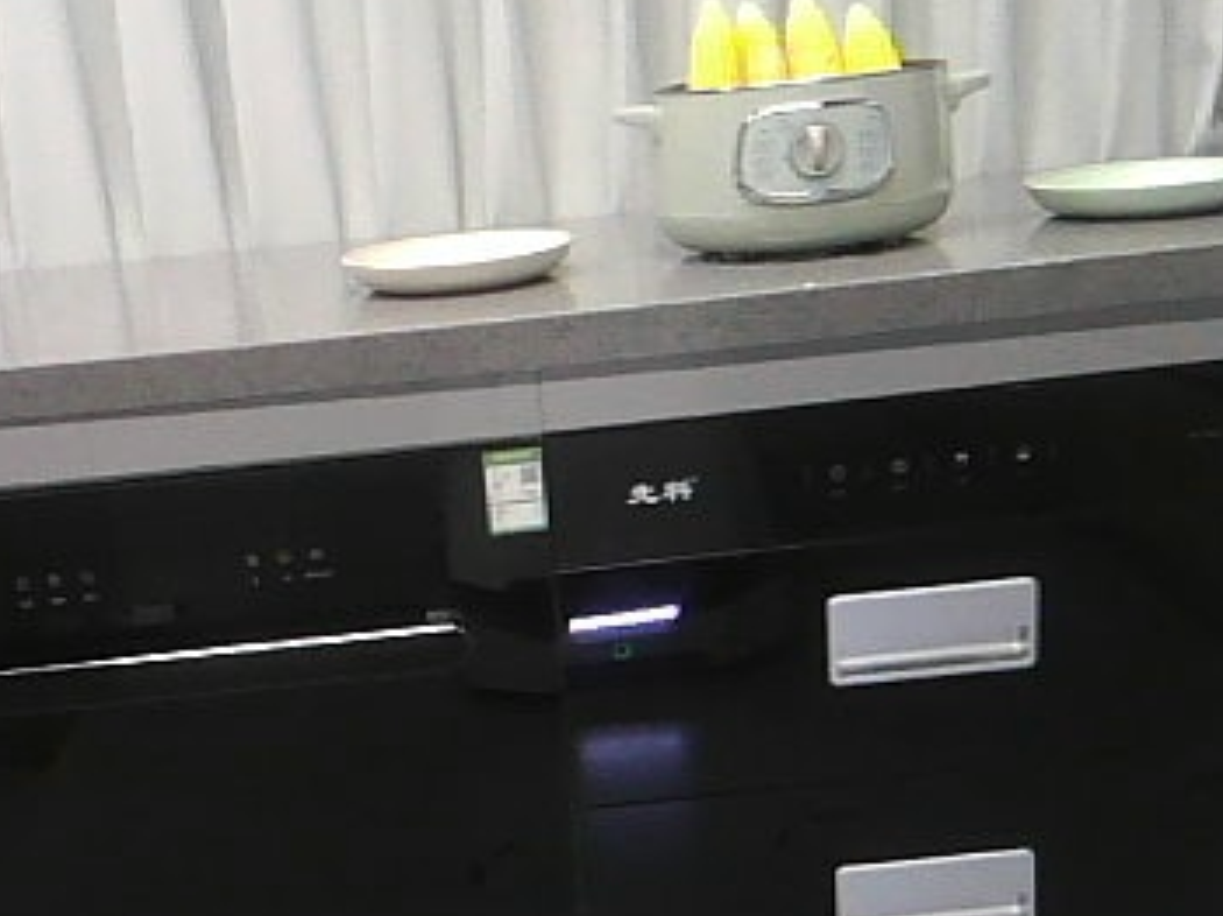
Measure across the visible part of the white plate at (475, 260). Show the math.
Actual size ≈ 16.8 cm
Endpoints: (355, 272), (563, 252)
Size in pixels = √((563 − 355)² + (272 − 252)²) = 209 px
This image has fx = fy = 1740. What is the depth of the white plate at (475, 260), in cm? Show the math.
Distance = focal length × actual size / size in pixels = 1740 × 16.8 / 209 = 139.9 cm
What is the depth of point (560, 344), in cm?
126.4
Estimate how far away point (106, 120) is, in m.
1.830
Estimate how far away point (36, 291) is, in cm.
166.5
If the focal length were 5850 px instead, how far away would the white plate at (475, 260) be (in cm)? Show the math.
Distance = focal length × actual size / size in pixels = 5850 × 16.8 / 209 = 470.2 cm
